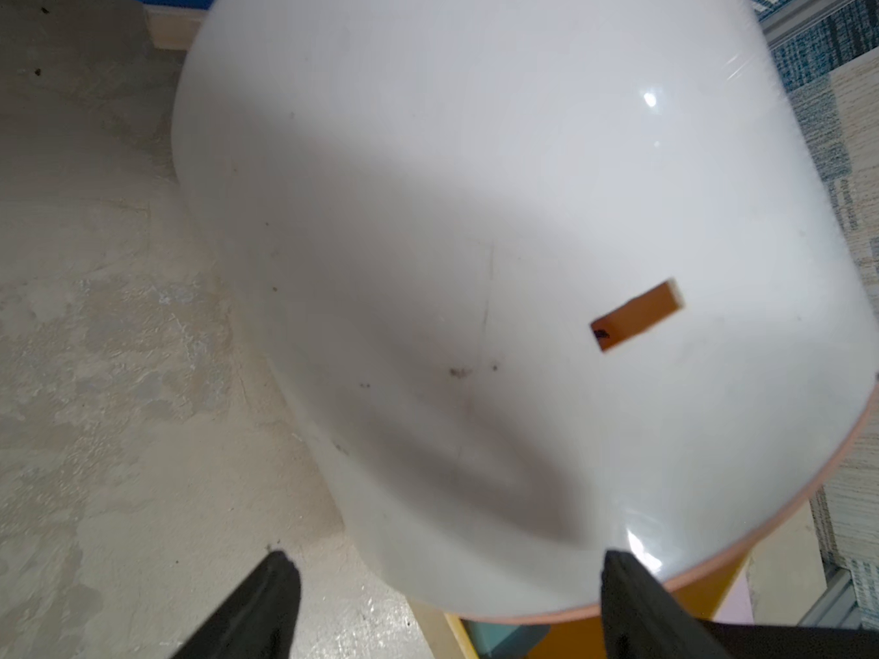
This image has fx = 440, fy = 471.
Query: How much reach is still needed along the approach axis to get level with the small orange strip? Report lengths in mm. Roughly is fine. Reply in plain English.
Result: 29 mm from the fingertips.
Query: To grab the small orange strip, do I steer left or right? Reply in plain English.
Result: Right for the small orange strip.
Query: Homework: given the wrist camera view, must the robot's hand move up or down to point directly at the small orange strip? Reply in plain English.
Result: In the picture, up.
